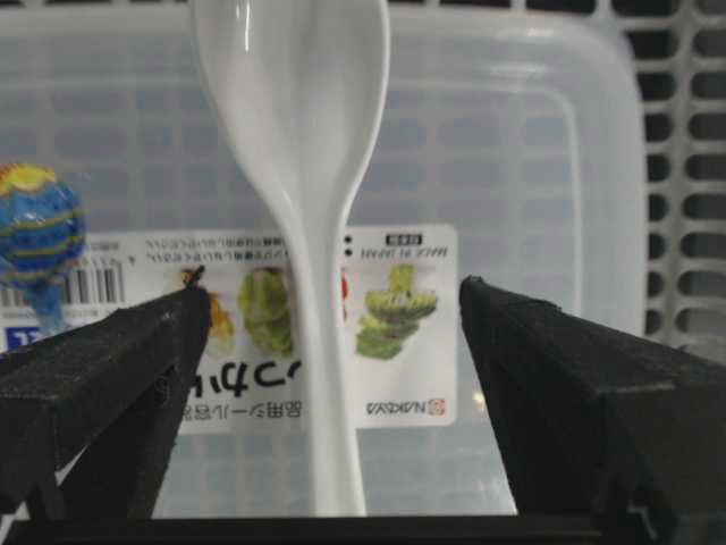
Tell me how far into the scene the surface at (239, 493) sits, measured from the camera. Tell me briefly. It's 0.189 metres away.
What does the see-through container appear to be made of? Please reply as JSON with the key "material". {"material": "plastic"}
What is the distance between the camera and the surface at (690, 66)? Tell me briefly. It's about 0.251 metres away.
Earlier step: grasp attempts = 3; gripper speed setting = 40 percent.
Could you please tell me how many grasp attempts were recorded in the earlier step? 3 attempts
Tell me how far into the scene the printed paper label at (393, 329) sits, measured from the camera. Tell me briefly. I'd estimate 0.181 metres.
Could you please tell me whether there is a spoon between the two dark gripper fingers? Yes, there is.
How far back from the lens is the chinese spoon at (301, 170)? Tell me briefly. It's roughly 0.163 metres from the lens.
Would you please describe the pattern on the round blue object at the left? Yellow stripes on blue
